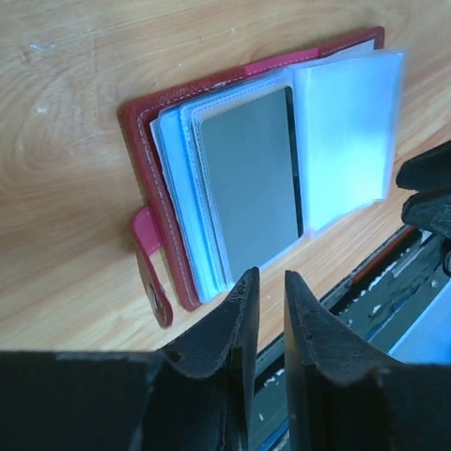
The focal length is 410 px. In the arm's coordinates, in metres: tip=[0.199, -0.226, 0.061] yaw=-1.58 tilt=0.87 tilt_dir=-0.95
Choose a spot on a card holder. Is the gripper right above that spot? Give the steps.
Card holder: at (155, 225)
Where the gripper would land: (199, 236)
Gap right in the image ≈ -0.017 m
Gap up in the image ≈ 0.008 m
Image right, in the arm's axes = (cos(yaw), sin(yaw)) = (cos(-1.58), sin(-1.58)) = (-0.009, -1.000)
Image up, in the arm's axes = (-sin(yaw), cos(yaw)) = (1.000, -0.009)
Move = gap right × image right + gap up × image up = -0.017 × (-0.009, -1.000) + 0.008 × (1.000, -0.009) = (0.008, 0.017) m
Goal = tip + move = (0.199, -0.226) + (0.008, 0.017) = (0.207, -0.209) m
Distance to move = √(0.008² + 0.017²) = 0.019 m
Lined up (within 0.02 m)? 0.019 < 0.02, so yes
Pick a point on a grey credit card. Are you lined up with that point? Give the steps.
Grey credit card: at (249, 132)
Where the gripper would land: (199, 236)
Gap right in the image ≈ 0.027 m
Gap up in the image ≈ 0.042 m
Image right, in the arm's axes = (cos(yaw), sin(yaw)) = (cos(-1.58), sin(-1.58)) = (-0.009, -1.000)
Image up, in the arm's axes = (-sin(yaw), cos(yaw)) = (1.000, -0.009)
Move = gap right × image right + gap up × image up = 0.027 × (-0.009, -1.000) + 0.042 × (1.000, -0.009) = (0.042, -0.027) m
Goal = tip + move = (0.199, -0.226) + (0.042, -0.027) = (0.241, -0.253) m
Distance to move = √(0.042² + (-0.027)²) = 0.050 m
Lined up (within 0.02 m)? 0.050 ≥ 0.02, so no
